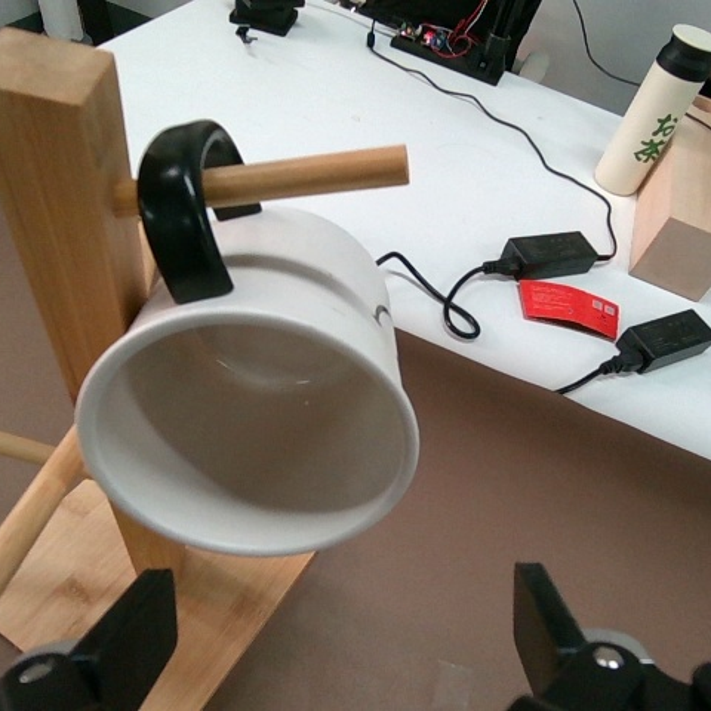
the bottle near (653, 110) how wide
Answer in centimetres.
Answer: about 6.7 centimetres
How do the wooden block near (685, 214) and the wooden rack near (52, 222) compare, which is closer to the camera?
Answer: the wooden rack
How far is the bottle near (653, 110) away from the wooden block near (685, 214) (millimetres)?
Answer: about 182 millimetres
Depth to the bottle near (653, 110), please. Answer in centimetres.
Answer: about 75.3 centimetres
